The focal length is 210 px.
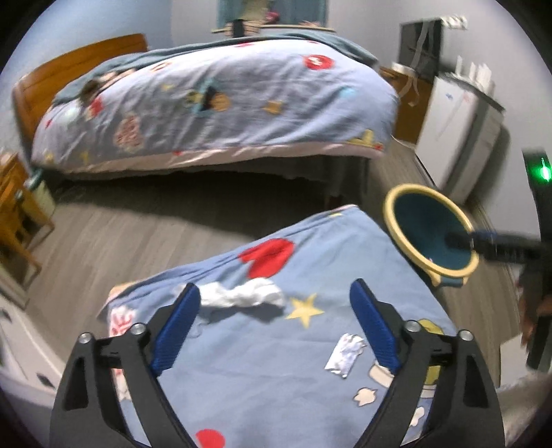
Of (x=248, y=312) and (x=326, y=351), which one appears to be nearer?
(x=326, y=351)

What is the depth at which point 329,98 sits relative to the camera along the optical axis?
0.403 m

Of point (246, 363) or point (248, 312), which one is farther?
point (248, 312)

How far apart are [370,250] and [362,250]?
1.7 cm

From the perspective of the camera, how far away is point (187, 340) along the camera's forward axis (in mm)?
248

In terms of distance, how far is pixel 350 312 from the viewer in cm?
28.2

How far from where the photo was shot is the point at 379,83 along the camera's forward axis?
14.75 inches

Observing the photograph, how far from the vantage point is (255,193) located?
80.3 centimetres

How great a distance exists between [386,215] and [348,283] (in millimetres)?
162

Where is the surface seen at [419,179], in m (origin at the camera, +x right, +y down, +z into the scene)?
(0.777, -0.265, 0.939)

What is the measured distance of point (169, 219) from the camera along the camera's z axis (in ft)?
2.351

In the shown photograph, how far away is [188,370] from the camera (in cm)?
21.8

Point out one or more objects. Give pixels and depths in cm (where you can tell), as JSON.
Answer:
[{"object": "grey wood floor", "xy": [138, 234], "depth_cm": 66.6}, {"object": "white appliance", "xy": [459, 128]}, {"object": "crumpled white tissue", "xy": [243, 294], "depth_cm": 27.0}, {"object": "small silver-white wrapper", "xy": [344, 355], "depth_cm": 23.9}, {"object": "wooden cabinet", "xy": [411, 103], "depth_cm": 102.2}, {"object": "bin", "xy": [404, 196], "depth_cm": 43.8}]

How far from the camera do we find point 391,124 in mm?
375

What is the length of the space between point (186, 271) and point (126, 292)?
0.118 m

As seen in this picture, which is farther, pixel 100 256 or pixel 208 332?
pixel 100 256

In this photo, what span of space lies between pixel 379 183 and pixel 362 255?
0.673 m

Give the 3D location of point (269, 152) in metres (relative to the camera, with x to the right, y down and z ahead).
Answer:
(-0.017, -0.183, 0.490)
